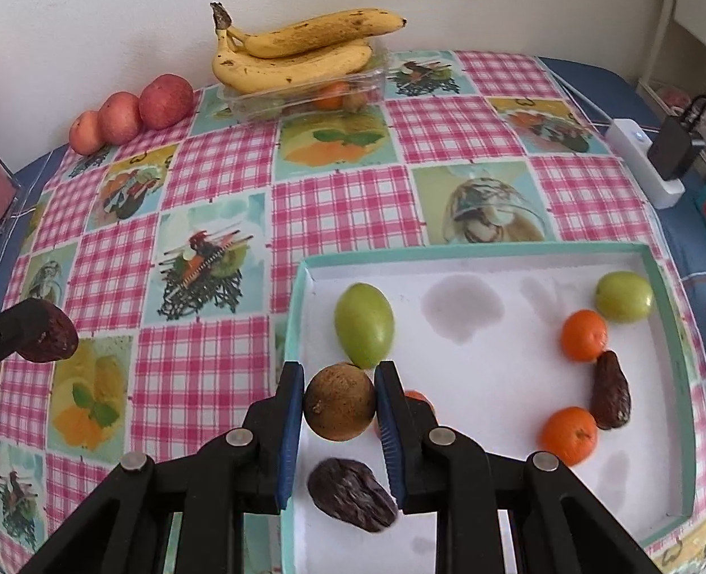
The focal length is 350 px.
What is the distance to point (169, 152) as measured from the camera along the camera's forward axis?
0.357 meters

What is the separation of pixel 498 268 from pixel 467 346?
0.066m

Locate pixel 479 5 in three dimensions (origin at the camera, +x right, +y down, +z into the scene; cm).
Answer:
(18.4, -39.1, 34.2)

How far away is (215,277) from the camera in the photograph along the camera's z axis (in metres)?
0.273

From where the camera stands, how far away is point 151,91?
0.345 m

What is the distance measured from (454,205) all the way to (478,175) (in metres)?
0.043

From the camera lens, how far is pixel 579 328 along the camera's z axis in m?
0.194

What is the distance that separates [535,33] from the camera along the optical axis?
1.208 ft

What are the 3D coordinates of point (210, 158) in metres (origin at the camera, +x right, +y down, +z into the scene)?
(-0.154, -0.140, 0.336)

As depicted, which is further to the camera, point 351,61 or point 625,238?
point 351,61

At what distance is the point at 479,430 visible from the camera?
200mm

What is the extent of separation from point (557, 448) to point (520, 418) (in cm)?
3.7

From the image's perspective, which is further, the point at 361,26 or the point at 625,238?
the point at 361,26

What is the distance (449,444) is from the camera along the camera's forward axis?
0.248ft

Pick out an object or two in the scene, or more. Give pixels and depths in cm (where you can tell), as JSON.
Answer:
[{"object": "green fruit", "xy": [364, 326], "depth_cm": 20.5}, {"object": "round brown fruit", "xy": [339, 400], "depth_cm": 10.9}, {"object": "white tray", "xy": [665, 301]}, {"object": "power strip", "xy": [651, 159]}, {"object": "clear plastic box", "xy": [306, 101]}]

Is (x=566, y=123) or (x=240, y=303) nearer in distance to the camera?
(x=240, y=303)

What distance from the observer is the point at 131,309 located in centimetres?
26.8

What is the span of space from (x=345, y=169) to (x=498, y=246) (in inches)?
5.99
